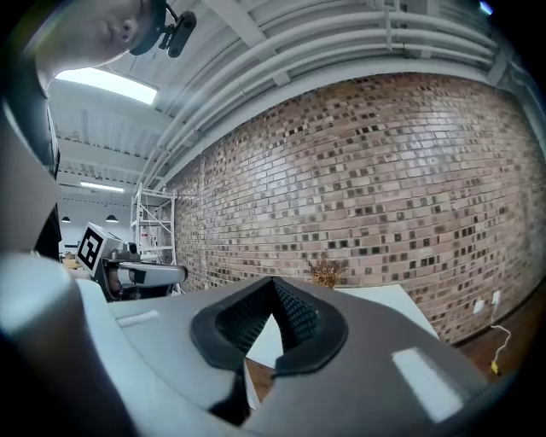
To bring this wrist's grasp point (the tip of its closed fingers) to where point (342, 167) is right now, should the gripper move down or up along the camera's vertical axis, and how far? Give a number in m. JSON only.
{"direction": "up", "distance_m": 0.357}

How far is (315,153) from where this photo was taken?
85.5 cm

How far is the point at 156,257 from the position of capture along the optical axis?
7.020 ft

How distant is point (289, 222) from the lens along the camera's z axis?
2.998 feet

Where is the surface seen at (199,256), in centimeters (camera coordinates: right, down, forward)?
(-92.5, 52.9, 144.0)

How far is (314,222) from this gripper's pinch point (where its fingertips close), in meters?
0.77

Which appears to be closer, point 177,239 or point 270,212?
point 270,212

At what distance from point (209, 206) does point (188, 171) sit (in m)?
0.92

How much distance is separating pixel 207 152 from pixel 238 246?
1331 mm

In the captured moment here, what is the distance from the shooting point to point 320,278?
0.56 meters

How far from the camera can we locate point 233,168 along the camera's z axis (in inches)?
49.12

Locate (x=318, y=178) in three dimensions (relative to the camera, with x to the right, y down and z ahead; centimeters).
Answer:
(30.8, -24.0, 83.4)

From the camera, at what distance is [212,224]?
4.382 ft

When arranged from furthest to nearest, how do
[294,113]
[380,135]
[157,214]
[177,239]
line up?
[157,214], [177,239], [294,113], [380,135]

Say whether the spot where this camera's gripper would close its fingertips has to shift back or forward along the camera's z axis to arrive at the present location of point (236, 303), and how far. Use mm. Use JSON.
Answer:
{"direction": "back", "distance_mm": 45}

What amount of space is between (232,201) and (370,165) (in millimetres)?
1157

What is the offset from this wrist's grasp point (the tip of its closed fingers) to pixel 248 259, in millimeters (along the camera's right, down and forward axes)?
(-205, 333, 957)

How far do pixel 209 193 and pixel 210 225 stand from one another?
381mm

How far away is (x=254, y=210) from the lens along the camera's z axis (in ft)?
3.51

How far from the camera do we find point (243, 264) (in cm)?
108.9

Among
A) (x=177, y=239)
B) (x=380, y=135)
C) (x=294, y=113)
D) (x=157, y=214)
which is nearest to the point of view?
(x=380, y=135)

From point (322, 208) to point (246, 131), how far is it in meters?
1.10

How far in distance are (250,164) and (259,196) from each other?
342 mm

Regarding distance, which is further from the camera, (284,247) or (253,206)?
(253,206)

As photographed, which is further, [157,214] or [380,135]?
[157,214]

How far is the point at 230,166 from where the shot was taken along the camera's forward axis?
1.27 meters

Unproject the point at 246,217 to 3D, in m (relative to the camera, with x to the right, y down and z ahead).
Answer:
(-0.238, 0.027, 1.111)
